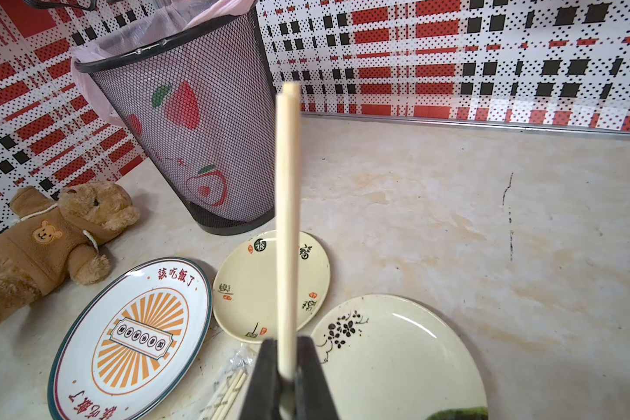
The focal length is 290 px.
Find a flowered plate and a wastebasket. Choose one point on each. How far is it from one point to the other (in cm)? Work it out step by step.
Flowered plate: pixel (245, 280), depth ~ 39.2 cm
Wastebasket: pixel (187, 89), depth ~ 31.7 cm
Difference in the image plane ~ 21.9 cm
Depth difference = 39.2 - 31.7 = 7.5 cm
Distance = sqrt(difference in the image plane**2 + depth difference**2) = sqrt(21.9**2 + 7.5**2) = 23.1 cm
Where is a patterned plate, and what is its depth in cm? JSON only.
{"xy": [131, 343], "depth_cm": 36.3}
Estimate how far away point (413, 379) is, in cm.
26.6
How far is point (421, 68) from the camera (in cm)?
54.5
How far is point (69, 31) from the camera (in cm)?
61.8
